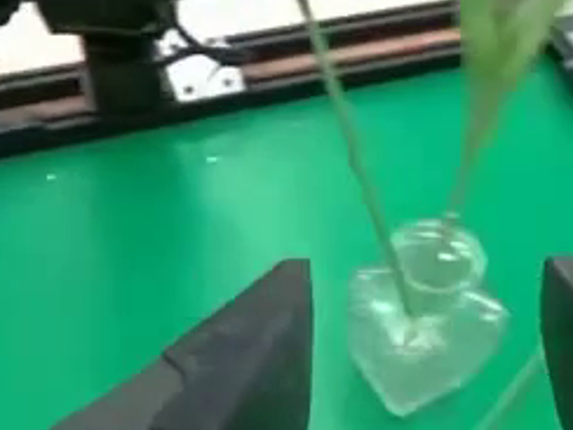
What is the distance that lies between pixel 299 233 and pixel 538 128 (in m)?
0.225

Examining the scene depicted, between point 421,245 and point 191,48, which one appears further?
point 191,48

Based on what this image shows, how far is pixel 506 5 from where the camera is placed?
323mm

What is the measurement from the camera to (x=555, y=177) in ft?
1.897

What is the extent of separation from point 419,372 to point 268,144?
25.4 centimetres

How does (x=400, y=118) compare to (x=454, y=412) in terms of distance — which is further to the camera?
(x=400, y=118)

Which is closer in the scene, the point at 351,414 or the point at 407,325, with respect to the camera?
the point at 407,325

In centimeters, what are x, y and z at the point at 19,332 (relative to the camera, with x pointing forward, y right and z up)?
(49.8, -16.6, -7.3)

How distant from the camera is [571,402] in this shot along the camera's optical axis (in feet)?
0.306

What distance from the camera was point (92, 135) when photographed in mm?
598

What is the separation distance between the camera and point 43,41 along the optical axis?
65.6 cm

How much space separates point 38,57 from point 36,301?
23.1 cm

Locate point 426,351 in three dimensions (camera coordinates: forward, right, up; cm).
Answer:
(38.5, 7.1, -6.8)

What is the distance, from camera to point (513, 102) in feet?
2.077

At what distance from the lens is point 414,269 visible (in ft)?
1.242

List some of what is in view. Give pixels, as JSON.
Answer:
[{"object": "thin green strand", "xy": [353, 153]}]

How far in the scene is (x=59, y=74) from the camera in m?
0.620

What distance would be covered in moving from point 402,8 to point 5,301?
0.416 m
